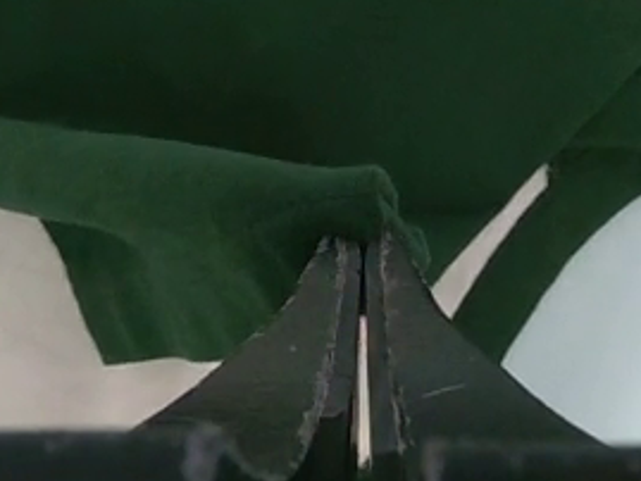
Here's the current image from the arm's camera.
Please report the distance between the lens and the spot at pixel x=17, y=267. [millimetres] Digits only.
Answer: 298
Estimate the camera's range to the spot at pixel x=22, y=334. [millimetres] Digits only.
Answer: 302
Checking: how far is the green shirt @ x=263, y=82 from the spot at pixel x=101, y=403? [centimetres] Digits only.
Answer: 11.8
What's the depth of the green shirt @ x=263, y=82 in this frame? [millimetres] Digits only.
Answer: 299
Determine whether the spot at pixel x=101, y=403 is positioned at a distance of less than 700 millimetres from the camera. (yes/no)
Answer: yes
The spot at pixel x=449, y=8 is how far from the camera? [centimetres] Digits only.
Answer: 30.5
